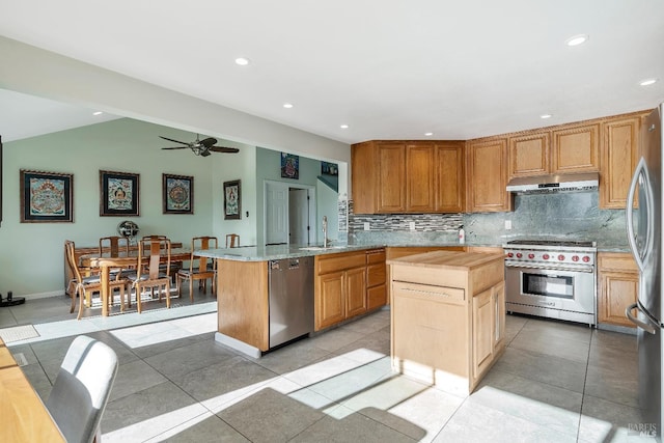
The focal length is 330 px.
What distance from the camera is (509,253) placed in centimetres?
402

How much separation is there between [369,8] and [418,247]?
3.05 metres

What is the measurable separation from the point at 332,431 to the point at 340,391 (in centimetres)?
43

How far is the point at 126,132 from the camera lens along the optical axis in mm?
6168

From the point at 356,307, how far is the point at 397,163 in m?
2.12

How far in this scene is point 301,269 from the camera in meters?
3.19

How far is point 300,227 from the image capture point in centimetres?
823

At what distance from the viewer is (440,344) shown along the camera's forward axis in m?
2.34

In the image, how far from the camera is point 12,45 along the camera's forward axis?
2166 millimetres

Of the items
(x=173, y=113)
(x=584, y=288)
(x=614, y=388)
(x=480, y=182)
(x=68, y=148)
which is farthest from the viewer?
(x=68, y=148)

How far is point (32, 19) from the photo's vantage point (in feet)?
6.32

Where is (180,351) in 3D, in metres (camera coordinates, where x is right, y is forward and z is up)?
(-1.37, 3.02, -1.17)

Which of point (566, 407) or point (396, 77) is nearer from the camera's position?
point (566, 407)

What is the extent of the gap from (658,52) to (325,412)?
3.24m

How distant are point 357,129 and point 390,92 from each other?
120 cm

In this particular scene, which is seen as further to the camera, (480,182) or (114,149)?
(114,149)

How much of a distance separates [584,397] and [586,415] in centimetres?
24

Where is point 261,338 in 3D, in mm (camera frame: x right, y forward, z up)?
(-606, 2895, -1015)

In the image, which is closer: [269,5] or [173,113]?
[269,5]

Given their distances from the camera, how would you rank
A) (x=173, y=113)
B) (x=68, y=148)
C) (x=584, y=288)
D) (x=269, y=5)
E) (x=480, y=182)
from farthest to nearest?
(x=68, y=148) > (x=480, y=182) > (x=584, y=288) > (x=173, y=113) > (x=269, y=5)

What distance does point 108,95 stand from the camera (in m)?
2.58

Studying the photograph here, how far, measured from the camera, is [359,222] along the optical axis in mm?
5145

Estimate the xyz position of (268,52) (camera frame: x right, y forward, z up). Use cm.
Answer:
(-44, 230, 116)
